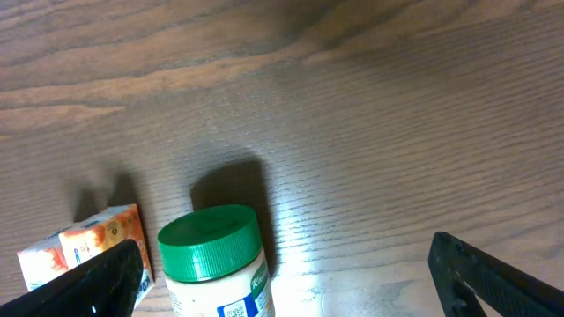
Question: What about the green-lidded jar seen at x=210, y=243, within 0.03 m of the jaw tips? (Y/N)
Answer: N

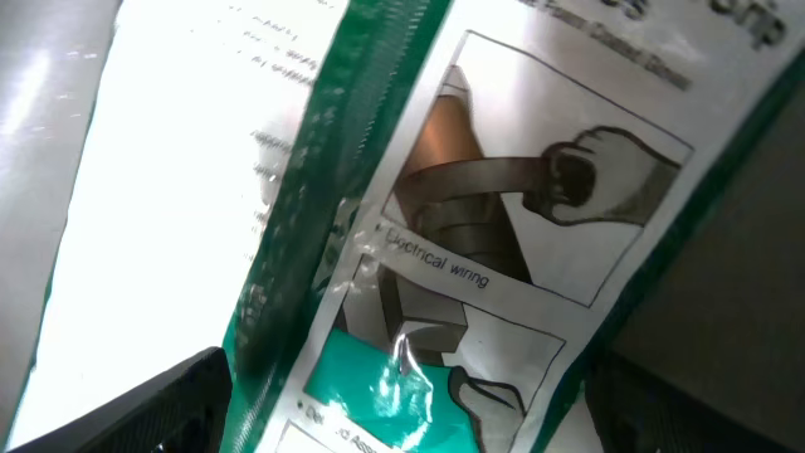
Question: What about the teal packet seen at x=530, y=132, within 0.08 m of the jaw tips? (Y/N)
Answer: Y

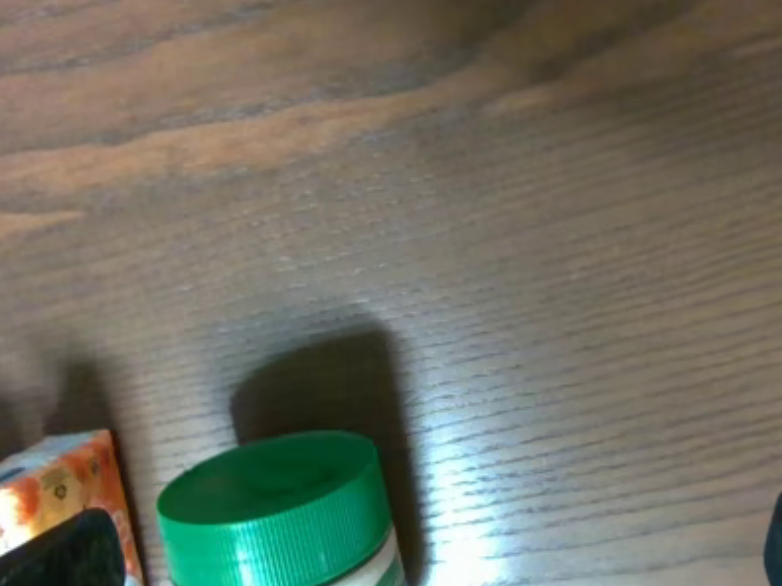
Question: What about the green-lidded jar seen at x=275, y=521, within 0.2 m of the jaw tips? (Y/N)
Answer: Y

